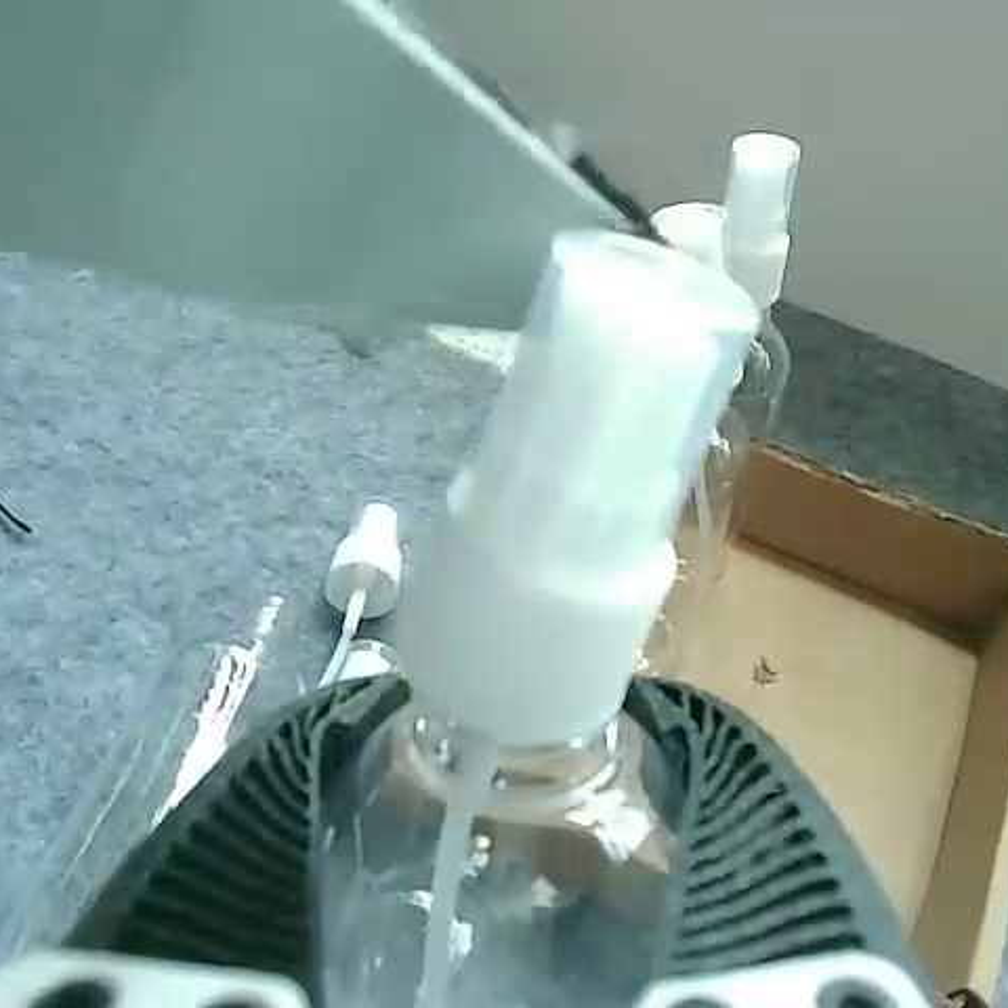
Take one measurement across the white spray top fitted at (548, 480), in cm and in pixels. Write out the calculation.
Actual size ≈ 2.1 cm
Endpoints: (477, 451), (671, 532)
Apparent size = √((671 − 477)² + (532 − 451)²) = 210 px
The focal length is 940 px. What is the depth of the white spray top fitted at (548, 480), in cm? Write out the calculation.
Distance from the camera = focal length × actual size / apparent size = 940 × 2.1 / 210 = 9.4 cm
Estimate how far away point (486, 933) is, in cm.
10.2
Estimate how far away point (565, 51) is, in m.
0.48
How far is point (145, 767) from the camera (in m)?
0.26
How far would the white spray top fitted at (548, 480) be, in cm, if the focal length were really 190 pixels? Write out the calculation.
Distance from the camera = focal length × actual size / apparent size = 190 × 2.1 / 210 = 1.9 cm
